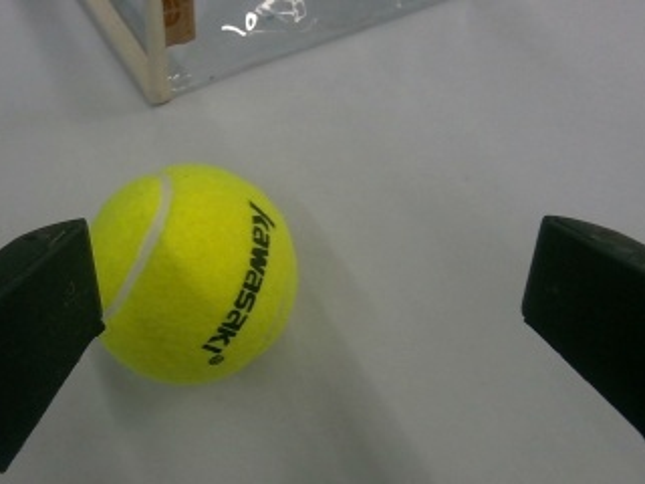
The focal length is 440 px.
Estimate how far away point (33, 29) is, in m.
0.25
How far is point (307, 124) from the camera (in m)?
0.22
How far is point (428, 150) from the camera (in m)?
0.21
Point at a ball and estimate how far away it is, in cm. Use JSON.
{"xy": [196, 273], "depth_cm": 11.2}
